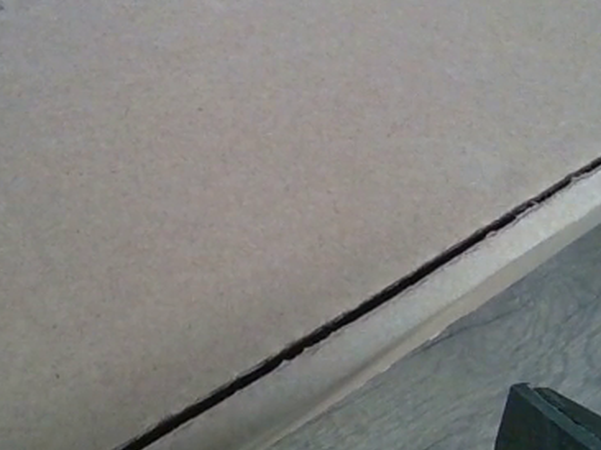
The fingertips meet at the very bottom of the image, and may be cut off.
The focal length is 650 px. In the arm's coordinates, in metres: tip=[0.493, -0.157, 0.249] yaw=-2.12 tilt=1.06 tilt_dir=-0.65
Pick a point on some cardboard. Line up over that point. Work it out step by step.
Cardboard: pixel (189, 109)
Going straight down, the gripper lands at: (220, 430)
Error right in the picture ≈ -0.007 m
Error up in the picture ≈ 0.045 m
Picture right, in the arm's axes = (cos(yaw), sin(yaw)) = (cos(-2.12), sin(-2.12)) = (-0.522, -0.853)
Picture up, in the arm's axes = (-sin(yaw), cos(yaw)) = (0.853, -0.522)
Move = error right × picture right + error up × picture up = -0.007 × (-0.522, -0.853) + 0.045 × (0.853, -0.522) = (0.042, -0.018) m
Target = tip + move = (0.493, -0.157) + (0.042, -0.018) = (0.535, -0.175) m
Length of the move = √(0.042² + (-0.018)²) = 0.046 m
Lined up before moving (within 0.02 m)? 0.046 ≥ 0.02, so no
